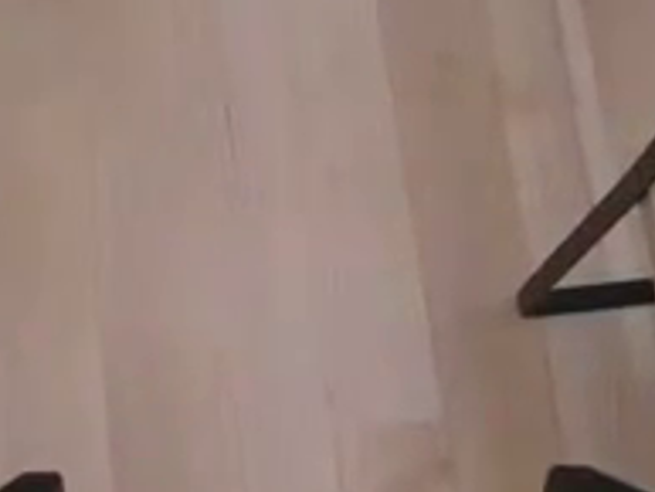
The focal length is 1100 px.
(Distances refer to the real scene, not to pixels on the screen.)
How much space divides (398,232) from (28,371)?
172 millimetres

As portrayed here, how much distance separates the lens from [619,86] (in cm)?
52.3

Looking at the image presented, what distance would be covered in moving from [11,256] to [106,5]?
0.130m

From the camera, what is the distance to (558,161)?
509 mm

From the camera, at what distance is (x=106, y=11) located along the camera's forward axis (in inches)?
20.50

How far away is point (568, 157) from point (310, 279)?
12.9 cm

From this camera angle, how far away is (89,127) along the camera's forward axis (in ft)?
1.642

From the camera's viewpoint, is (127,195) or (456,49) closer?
(127,195)

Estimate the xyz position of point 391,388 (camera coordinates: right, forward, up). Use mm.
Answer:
(26, 470, -60)

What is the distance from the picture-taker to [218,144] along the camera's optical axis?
502 mm

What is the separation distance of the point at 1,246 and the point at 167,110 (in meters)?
0.097

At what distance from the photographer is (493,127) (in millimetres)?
513

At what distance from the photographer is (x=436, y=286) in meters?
0.486

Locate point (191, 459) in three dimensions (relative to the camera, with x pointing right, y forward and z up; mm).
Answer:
(-57, 454, -89)

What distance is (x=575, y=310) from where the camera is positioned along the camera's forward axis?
1.592ft

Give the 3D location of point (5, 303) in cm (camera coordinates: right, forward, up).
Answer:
(-14.1, 47.1, -2.5)

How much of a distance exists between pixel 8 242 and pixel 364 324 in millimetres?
160

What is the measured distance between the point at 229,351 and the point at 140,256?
0.190 feet

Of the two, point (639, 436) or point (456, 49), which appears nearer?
point (639, 436)

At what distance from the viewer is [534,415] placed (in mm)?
470
